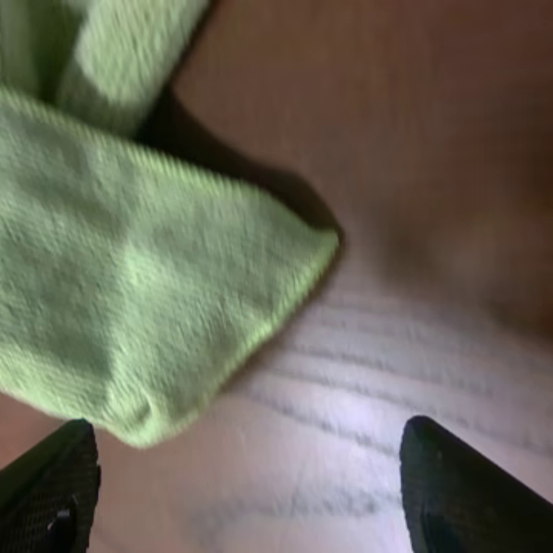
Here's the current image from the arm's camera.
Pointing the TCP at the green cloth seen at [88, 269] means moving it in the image up.
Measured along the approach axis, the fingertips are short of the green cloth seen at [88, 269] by 2.5 in.
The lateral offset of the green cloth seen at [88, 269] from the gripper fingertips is 1.8 in to the left.
